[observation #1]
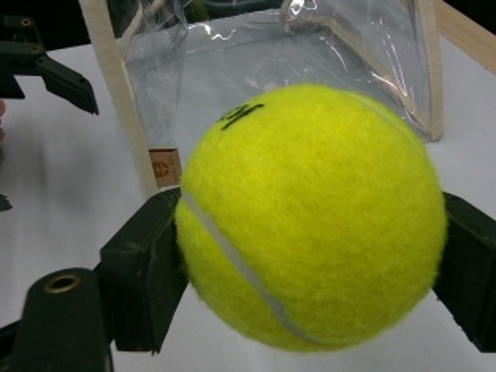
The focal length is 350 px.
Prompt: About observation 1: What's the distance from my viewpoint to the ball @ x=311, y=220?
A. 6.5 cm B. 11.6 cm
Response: A. 6.5 cm

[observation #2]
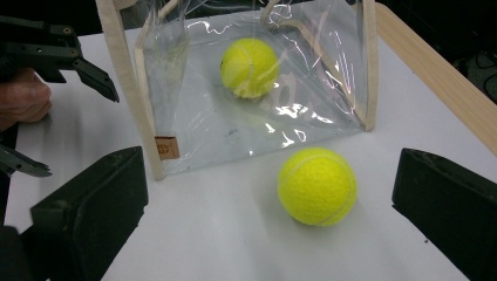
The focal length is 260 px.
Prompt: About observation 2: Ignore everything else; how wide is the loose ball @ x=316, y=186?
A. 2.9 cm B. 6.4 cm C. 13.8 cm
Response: B. 6.4 cm

